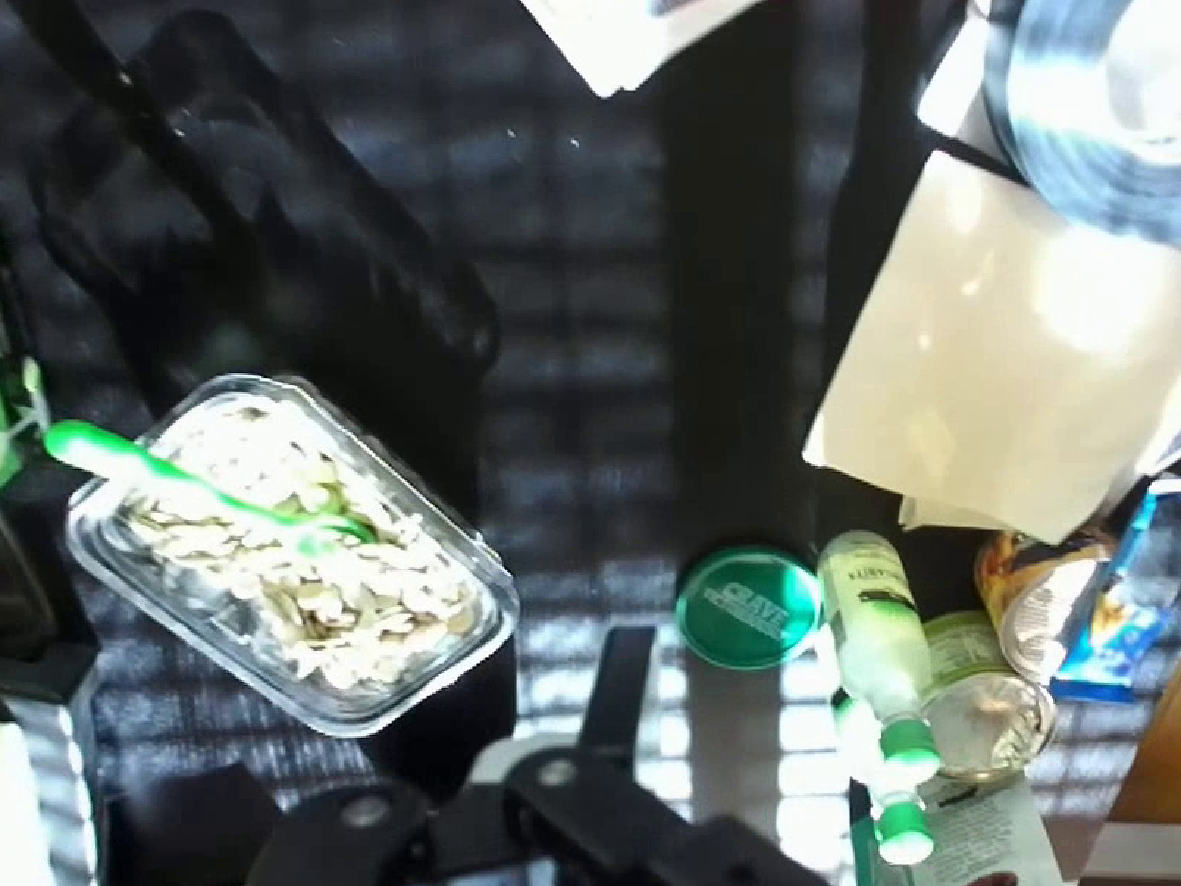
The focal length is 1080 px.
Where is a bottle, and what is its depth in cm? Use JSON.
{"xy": [885, 663], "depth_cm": 52.3}
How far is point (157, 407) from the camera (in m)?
0.551
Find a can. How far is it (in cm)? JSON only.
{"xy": [1034, 575], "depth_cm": 57.1}
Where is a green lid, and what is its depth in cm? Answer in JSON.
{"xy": [748, 611], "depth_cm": 63.5}
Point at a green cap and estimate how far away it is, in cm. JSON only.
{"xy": [904, 842], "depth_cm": 53.7}
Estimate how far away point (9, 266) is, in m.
0.506
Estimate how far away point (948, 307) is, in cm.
55.3
